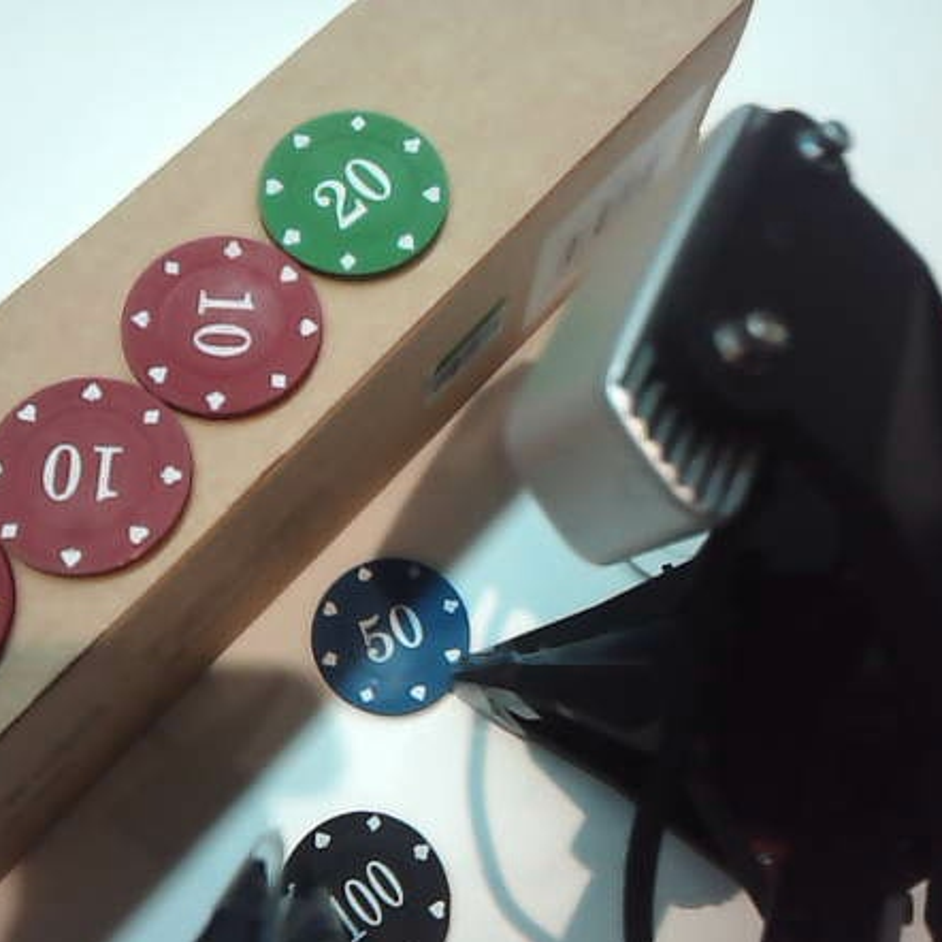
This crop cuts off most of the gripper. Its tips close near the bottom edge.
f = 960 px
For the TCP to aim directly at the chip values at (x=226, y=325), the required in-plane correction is 1.9 centimetres to the left and 2.1 centimetres up.
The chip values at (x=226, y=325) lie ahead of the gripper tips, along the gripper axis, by 11.4 centimetres.
